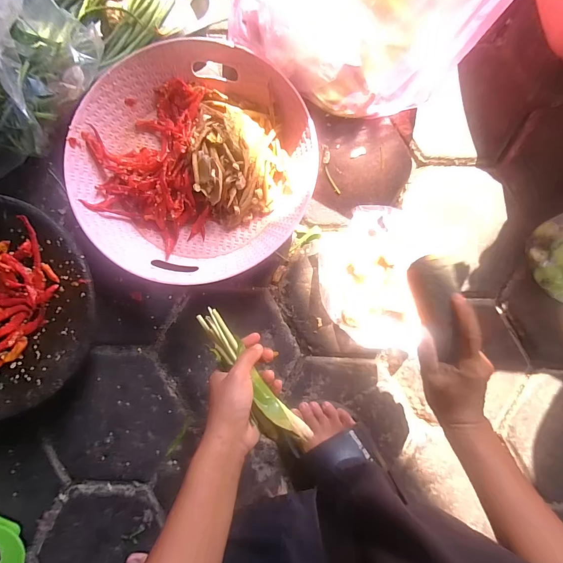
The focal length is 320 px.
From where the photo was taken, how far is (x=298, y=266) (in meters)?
0.504

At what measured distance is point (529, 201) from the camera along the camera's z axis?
0.489 metres

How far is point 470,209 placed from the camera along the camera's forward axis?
0.487 m

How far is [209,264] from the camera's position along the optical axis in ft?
1.535

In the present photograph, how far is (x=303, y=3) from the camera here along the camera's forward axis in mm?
399

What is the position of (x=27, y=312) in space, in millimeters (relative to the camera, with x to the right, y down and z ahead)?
(-355, 44, 446)

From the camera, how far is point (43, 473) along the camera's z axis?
1.602ft

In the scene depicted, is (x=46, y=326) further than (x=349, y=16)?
Yes

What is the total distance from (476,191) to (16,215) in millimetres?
661

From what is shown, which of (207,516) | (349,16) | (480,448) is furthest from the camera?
(349,16)

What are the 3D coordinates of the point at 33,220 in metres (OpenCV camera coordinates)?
(-0.337, -0.083, 0.435)

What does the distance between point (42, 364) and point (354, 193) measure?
515mm

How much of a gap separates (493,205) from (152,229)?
523 mm

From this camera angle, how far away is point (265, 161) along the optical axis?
470mm

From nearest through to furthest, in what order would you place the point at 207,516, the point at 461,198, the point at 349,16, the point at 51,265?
1. the point at 207,516
2. the point at 349,16
3. the point at 51,265
4. the point at 461,198

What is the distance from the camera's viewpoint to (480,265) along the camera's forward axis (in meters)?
0.486

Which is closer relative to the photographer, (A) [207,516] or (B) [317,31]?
(A) [207,516]

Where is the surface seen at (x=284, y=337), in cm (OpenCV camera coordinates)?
(0.5, 8.8, 49.8)

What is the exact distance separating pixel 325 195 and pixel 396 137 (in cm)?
13.8

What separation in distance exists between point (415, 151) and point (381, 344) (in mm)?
304

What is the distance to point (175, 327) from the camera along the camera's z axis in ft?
1.637

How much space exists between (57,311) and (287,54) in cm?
47.0

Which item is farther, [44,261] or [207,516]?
[44,261]
